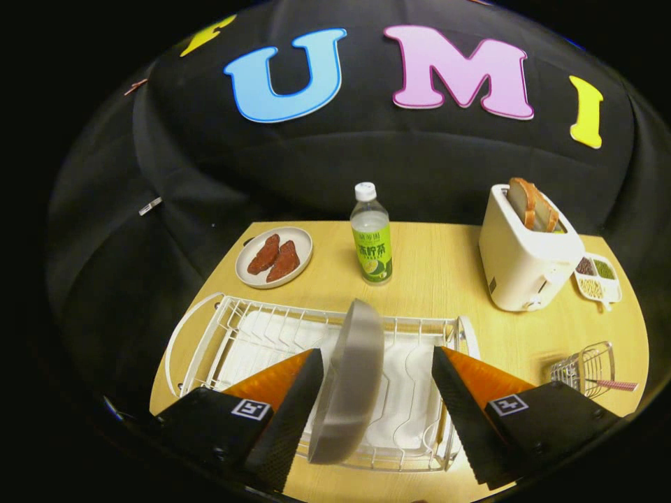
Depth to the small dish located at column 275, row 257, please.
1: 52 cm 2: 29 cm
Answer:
1
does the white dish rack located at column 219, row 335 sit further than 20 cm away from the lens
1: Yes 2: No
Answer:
1
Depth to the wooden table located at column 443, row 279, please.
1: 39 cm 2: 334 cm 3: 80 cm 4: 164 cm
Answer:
1
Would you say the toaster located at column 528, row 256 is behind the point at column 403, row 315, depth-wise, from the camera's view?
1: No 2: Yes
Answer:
1
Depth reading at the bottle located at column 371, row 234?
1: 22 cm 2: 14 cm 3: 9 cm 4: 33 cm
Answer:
4
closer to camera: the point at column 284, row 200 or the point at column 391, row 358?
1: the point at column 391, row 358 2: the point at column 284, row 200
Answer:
1
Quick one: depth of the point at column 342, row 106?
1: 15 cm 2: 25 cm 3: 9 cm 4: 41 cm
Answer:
4
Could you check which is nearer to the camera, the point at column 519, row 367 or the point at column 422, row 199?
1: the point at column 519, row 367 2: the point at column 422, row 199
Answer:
1
